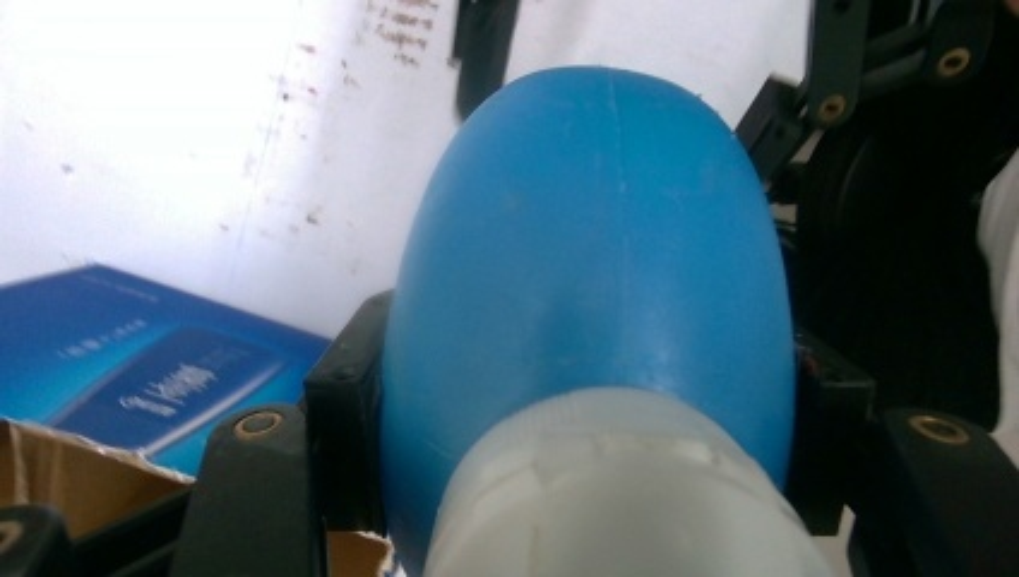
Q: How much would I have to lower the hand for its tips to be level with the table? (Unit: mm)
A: The drop is 235mm.
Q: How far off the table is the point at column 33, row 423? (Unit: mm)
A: It's 158mm up.
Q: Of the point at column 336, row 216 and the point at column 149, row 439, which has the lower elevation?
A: It's the point at column 336, row 216.
